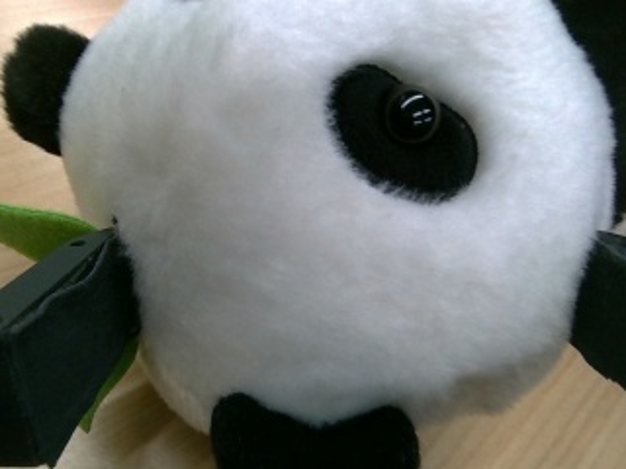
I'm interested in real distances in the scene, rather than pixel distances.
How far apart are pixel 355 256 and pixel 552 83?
0.041 metres

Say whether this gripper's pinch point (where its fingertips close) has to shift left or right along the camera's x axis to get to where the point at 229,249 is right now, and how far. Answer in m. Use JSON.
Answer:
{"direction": "left", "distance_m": 0.020}

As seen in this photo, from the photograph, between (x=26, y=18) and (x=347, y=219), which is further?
(x=26, y=18)

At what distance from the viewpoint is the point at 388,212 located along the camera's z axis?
6.3 cm

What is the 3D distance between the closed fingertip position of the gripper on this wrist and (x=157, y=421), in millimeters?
71

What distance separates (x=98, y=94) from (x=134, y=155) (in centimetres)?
1.8

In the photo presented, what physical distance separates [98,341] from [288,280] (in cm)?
3.4

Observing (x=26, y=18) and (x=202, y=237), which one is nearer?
(x=202, y=237)

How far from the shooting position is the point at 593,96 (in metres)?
0.070

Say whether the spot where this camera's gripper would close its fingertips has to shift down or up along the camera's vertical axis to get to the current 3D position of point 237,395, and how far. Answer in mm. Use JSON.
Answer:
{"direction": "down", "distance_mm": 25}

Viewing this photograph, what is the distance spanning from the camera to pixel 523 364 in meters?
0.071

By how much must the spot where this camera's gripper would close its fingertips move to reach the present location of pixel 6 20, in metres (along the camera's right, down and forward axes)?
(-0.162, -0.110, 0.097)

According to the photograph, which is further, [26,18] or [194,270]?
[26,18]

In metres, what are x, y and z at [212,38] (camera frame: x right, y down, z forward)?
(-0.015, -0.030, 0.064)

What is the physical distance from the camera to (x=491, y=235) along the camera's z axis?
0.215ft

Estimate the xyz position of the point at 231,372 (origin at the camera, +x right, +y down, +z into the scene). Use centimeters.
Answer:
(-1.3, 2.3, 7.0)

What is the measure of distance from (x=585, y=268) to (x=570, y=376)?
0.112 metres

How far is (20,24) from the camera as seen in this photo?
20.9 centimetres

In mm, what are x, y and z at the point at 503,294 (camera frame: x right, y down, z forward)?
(29, 9, 66)

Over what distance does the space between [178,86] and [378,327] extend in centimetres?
4.9

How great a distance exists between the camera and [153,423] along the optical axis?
0.117m

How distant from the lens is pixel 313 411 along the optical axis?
6.7 centimetres

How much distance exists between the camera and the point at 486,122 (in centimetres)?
6.5

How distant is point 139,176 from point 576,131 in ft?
0.240

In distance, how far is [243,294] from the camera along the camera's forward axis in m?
0.066
